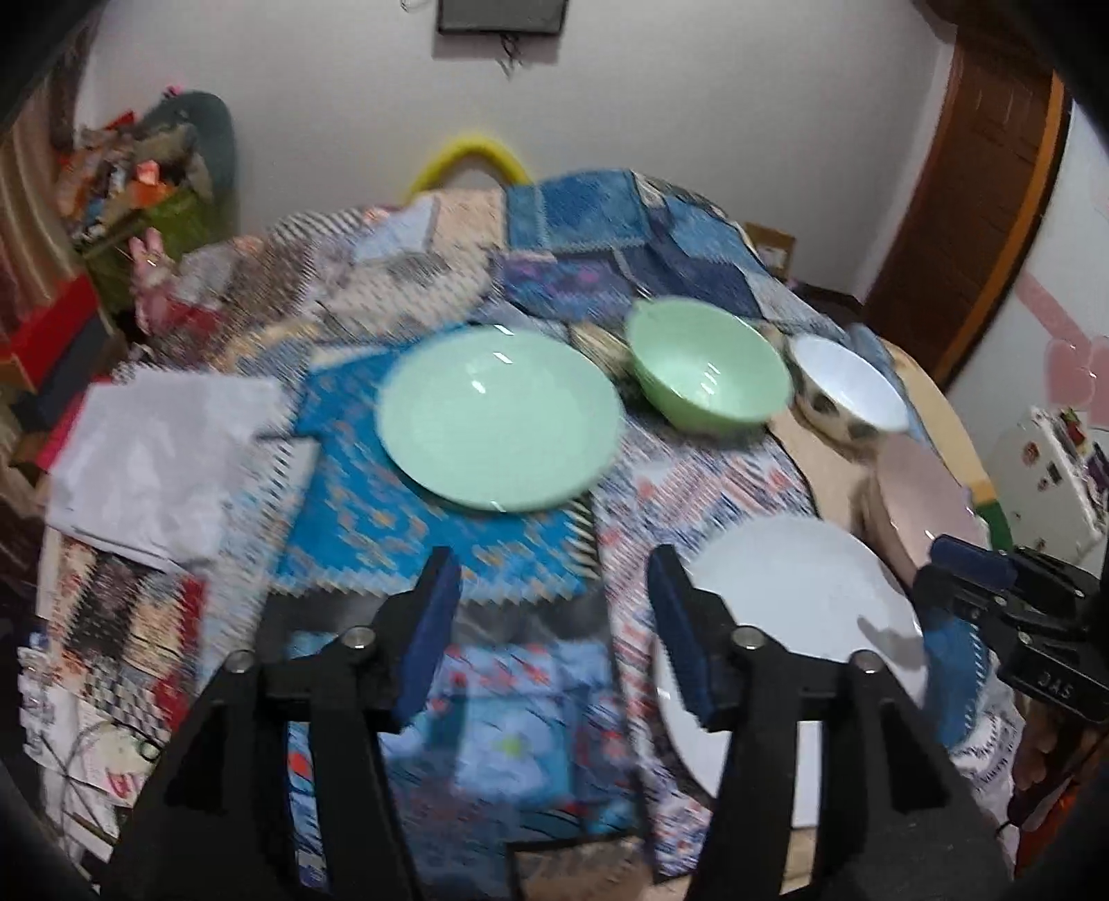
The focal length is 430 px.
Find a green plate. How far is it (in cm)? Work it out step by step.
Position in the image: (494, 417)
Edge pixels: (378, 396), (618, 442)
Size in the image = √((618 - 378)² + (442 - 396)²) = 244 px
Real size ≈ 18.3 cm
Distance from the camera = focal length × real size / size in the image = 430 × 18.3 / 244 = 32.2 cm
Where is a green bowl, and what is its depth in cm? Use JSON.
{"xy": [710, 373], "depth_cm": 37.5}
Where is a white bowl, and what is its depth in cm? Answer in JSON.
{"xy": [879, 411], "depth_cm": 35.3}
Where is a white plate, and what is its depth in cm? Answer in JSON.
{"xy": [802, 580], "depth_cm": 23.3}
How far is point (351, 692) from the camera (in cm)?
5.7
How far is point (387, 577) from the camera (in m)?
0.23
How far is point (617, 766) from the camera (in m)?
0.17
